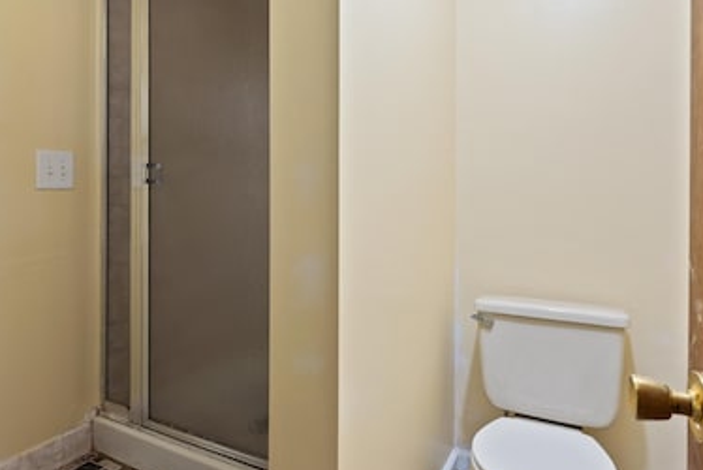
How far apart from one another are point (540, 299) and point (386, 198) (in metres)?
0.91

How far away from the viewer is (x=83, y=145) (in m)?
1.83

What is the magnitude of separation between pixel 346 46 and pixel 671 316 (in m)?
1.48

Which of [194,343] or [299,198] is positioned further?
[194,343]

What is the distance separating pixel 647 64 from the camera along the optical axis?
169 centimetres

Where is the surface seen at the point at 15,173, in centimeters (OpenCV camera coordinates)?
(-119, -22, 159)

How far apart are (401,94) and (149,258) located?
115cm

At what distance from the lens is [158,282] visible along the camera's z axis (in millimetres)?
1823

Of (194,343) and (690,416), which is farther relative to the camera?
(194,343)

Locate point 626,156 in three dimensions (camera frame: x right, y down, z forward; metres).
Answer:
(0.98, -0.29, 1.75)

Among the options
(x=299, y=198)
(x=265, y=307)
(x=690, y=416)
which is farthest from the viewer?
(x=265, y=307)

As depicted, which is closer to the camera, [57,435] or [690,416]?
[690,416]

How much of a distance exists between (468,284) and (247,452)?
3.49 ft

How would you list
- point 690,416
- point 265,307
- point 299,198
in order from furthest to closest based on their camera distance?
point 265,307
point 299,198
point 690,416

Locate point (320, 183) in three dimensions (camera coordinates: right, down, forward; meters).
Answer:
(-0.08, -0.12, 1.08)

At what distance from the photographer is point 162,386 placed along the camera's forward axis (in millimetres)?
1820

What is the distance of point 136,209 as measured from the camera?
1.82m

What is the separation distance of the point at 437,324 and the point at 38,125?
166 cm

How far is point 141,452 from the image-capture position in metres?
1.79

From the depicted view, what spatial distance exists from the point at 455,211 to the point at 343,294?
1061 mm

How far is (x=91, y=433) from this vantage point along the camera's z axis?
191 cm

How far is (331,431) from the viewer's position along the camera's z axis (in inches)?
43.7

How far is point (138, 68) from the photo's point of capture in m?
1.77
